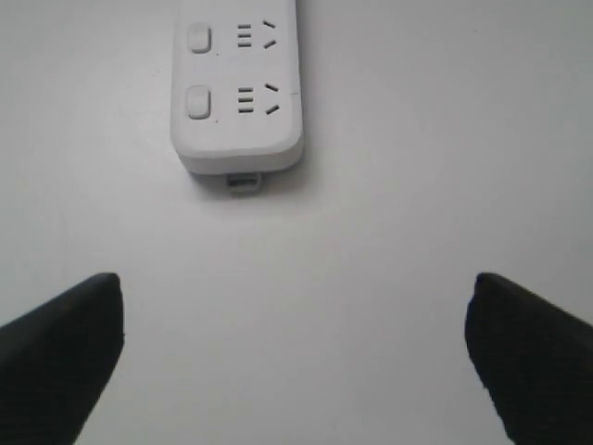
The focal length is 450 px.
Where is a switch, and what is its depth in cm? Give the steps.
Pixel: (198, 95)
Edge pixels: (186, 102), (209, 102)
Size in the image = 209 - 186 = 23 px
Actual size ≈ 1.2 cm
Distance from the camera = focal length × actual size / size in the image = 450 × 1.2 / 23 = 23.5 cm
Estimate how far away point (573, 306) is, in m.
0.232
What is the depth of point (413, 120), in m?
0.269
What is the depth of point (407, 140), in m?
0.265
